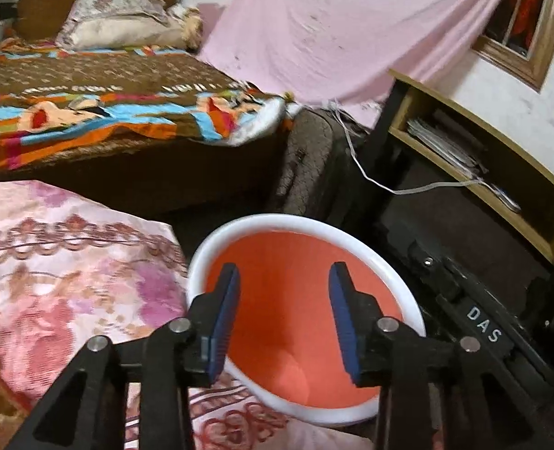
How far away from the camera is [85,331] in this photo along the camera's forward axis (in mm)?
141

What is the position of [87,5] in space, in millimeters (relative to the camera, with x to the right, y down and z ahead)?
(-1322, -1453, 1130)

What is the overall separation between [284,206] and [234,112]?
0.342 m

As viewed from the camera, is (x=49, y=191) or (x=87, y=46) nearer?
(x=49, y=191)

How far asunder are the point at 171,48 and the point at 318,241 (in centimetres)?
184.8

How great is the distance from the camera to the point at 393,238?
0.570 ft

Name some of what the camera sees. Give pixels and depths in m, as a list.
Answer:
- striped blanket (103,111): 0.631 m
- pink flowered bed cover (57,276): 0.160 m

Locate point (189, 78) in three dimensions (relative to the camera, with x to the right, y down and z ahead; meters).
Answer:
(-0.392, -0.644, 1.084)

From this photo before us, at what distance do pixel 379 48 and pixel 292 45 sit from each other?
46.8 centimetres

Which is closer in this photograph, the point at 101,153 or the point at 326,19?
the point at 101,153

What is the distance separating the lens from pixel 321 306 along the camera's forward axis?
0.410 metres

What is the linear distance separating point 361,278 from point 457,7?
0.972m

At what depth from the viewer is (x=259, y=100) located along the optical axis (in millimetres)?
993

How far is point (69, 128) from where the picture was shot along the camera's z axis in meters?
0.471

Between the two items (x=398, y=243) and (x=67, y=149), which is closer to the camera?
(x=398, y=243)

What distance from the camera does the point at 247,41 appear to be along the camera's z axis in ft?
4.297

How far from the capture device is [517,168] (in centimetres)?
51.1

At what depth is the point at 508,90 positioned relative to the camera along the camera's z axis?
601 mm
